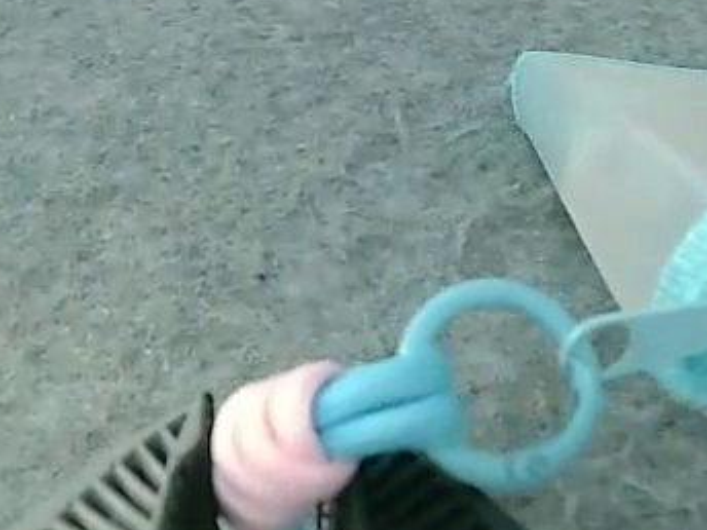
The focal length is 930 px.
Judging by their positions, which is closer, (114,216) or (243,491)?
(243,491)

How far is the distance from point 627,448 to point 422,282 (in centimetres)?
7.3

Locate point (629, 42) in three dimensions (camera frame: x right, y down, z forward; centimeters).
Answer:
(9.6, -7.8, 32.8)

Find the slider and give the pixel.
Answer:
(679,331)

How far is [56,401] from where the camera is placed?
0.254 meters

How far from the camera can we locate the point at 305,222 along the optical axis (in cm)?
28.6

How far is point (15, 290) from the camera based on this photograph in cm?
28.2

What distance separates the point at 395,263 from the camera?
270 millimetres

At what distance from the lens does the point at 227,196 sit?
29.8 centimetres

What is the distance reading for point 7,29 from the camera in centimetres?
37.5

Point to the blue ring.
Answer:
[494,385]

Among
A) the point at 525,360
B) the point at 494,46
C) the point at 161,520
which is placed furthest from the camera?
the point at 494,46

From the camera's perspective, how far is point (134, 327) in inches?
10.55

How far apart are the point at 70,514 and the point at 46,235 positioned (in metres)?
0.212

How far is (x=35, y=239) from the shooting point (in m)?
0.296

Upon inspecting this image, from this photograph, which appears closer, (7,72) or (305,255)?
(305,255)

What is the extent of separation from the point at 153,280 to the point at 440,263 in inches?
3.42

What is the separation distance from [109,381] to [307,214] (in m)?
0.079

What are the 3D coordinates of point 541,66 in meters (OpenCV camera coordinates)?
(0.060, -0.063, 0.296)
